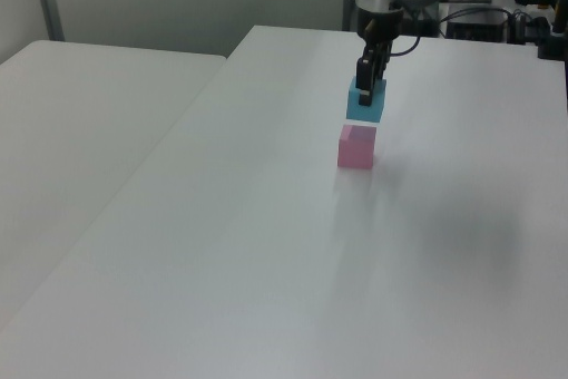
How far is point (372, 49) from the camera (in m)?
1.165
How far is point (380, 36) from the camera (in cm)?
114.6
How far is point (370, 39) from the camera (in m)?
1.156
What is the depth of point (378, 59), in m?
1.186
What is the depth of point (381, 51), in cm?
118.2
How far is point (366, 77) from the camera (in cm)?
117.2
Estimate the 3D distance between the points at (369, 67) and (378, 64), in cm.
4.4
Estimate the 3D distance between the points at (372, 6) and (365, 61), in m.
0.092
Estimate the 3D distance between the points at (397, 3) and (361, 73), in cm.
12.7
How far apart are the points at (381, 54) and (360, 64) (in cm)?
5.3
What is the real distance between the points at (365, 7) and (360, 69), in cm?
10.4
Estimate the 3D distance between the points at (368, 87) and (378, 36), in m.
0.089
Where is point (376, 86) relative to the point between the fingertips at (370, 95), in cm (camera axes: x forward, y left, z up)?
1.5, -1.6, 1.9
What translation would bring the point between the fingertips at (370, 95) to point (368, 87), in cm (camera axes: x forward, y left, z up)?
-7.6, 2.2, 0.1
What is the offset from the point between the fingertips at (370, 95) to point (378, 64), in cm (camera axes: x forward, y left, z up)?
-7.4, 0.4, 4.2
